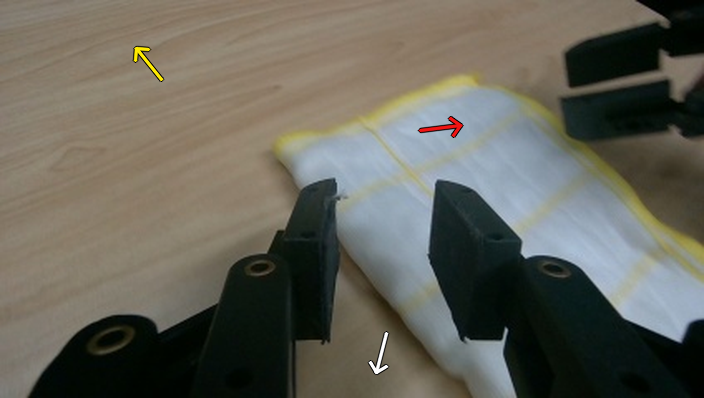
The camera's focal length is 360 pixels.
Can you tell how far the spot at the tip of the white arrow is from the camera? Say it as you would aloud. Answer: Thirteen centimetres
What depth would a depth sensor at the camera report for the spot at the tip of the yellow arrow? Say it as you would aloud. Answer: Twenty centimetres
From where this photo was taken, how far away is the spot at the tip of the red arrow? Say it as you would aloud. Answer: Twenty centimetres
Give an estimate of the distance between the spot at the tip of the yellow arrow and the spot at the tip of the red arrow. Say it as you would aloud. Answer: Nineteen centimetres
